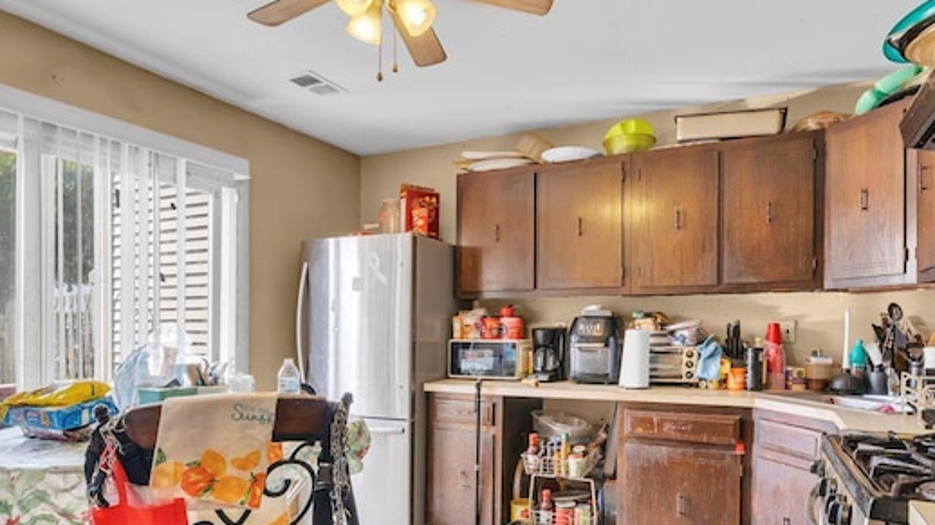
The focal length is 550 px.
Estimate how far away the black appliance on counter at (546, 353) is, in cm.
323.2
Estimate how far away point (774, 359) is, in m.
2.799
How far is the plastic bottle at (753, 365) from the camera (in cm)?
274.8
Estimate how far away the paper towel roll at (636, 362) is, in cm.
284.4
